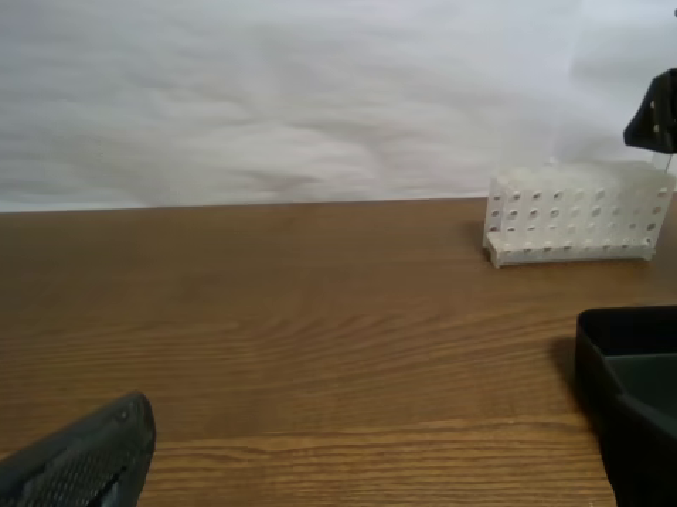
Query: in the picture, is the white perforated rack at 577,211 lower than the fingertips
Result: no
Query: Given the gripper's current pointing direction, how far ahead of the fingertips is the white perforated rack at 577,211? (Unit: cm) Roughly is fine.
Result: 37
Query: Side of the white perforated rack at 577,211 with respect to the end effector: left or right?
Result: right
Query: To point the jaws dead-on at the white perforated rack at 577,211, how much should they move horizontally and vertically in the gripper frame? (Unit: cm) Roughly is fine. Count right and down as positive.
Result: (19, 9)
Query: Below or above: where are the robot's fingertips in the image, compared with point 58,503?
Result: above
